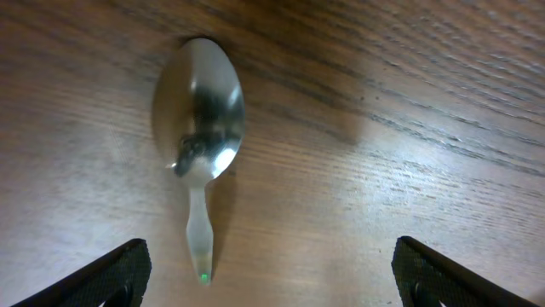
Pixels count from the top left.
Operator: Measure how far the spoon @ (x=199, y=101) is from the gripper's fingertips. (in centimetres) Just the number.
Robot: 5.5
